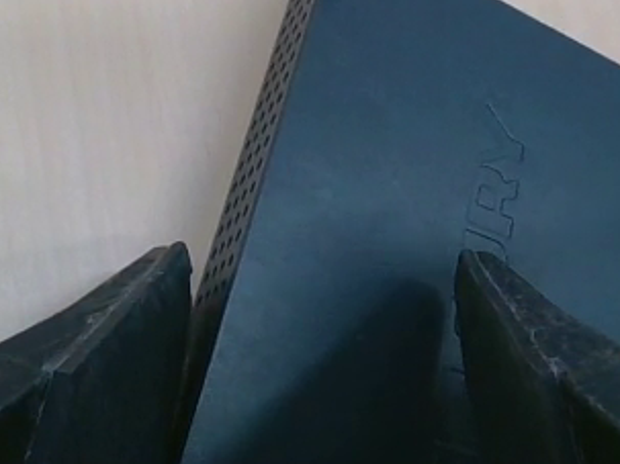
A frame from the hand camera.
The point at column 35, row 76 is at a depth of 6.2 in.
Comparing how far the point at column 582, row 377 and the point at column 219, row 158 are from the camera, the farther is the point at column 219, row 158.
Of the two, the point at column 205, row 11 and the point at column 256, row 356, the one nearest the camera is the point at column 256, row 356.
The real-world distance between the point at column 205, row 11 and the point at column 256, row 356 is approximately 3.4 in.
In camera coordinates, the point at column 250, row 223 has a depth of 5.2 in.
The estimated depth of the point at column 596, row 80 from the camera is 6.8 in.
